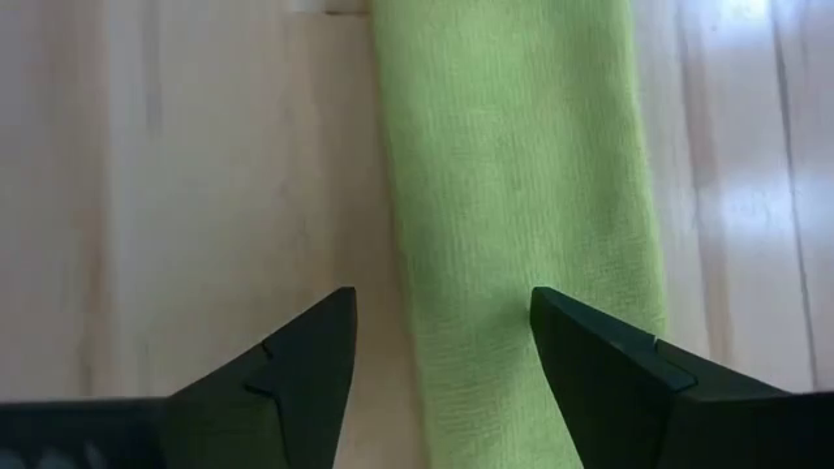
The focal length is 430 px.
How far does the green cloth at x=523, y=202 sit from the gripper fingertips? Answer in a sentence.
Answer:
From the fingertips, the distance to the green cloth comes to 3.7 cm.
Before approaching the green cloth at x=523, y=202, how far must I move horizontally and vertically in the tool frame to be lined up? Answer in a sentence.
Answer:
The alignment correction needed for the green cloth at x=523, y=202 in the gripper frame is 2.1 cm right and 2.1 cm up.
